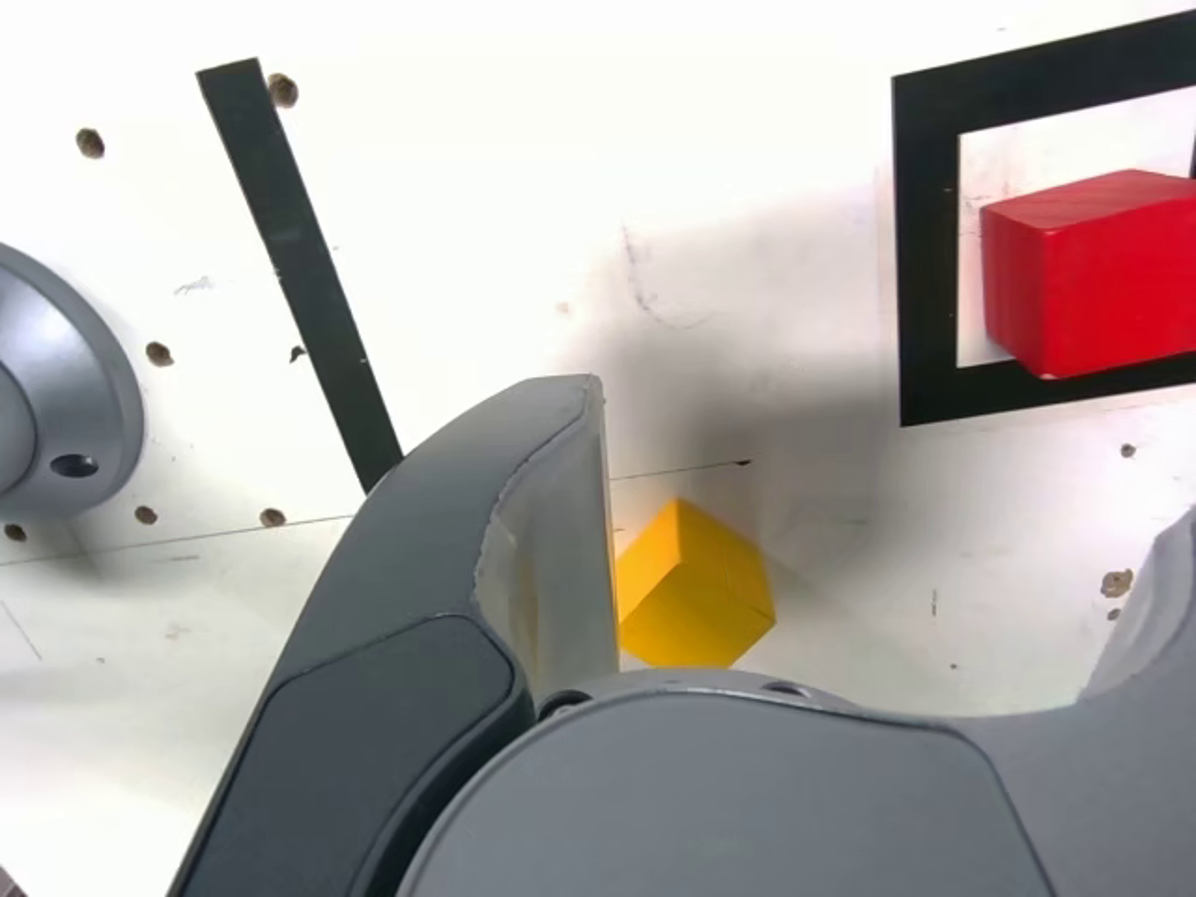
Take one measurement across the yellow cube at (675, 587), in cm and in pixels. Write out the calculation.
True span ≈ 5.6 cm
Opposite edges: (624, 553), (756, 642)
Apparent span = √((756 − 624)² + (642 − 553)²) = 159 px
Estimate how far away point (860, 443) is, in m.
0.246
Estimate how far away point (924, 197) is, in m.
0.210
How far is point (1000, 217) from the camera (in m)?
0.198
